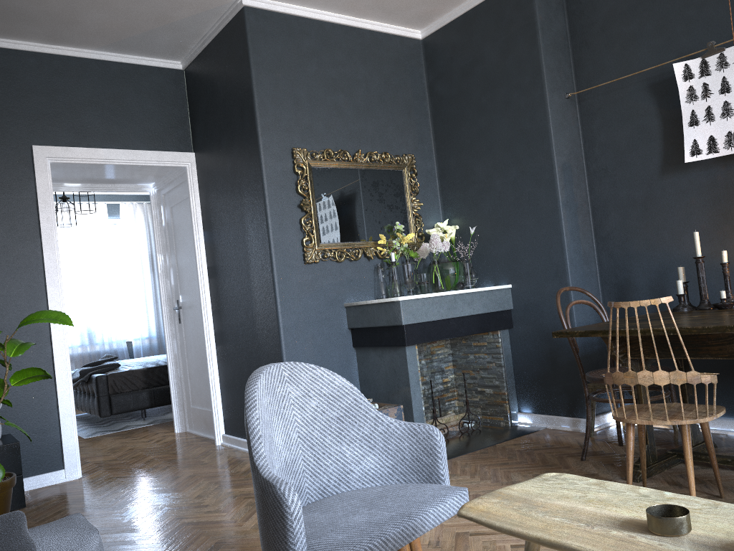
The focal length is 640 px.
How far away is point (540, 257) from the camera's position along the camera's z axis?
4.19 meters

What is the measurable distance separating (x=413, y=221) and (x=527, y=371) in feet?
4.45

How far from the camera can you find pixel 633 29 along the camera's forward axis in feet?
12.7

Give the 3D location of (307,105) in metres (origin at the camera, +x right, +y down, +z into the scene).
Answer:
(-0.40, -1.22, 4.30)

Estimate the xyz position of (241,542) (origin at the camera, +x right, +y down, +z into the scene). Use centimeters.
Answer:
(-54, 110, 273)

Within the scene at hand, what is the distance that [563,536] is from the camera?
3.38 ft

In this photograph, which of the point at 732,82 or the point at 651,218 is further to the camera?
the point at 651,218

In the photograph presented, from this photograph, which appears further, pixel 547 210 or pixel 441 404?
pixel 441 404

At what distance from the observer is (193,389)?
18.0 ft

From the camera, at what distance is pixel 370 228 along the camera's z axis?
177 inches

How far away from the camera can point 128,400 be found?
6210mm

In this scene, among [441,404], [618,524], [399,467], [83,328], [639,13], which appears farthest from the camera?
[83,328]

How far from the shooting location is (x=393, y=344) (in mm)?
3966

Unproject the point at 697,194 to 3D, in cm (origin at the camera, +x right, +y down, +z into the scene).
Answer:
(189, -52, 362)

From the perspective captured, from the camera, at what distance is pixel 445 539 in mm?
2492

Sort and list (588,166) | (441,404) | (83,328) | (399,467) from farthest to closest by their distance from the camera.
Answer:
(83,328), (441,404), (588,166), (399,467)

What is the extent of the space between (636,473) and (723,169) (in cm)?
176

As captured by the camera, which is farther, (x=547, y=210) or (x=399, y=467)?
(x=547, y=210)

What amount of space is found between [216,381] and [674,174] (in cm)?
348

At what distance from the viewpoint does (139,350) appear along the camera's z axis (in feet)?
29.7

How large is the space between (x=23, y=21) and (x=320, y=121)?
1.99 metres

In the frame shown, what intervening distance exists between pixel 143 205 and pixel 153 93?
15.4 ft

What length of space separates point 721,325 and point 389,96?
3.05m
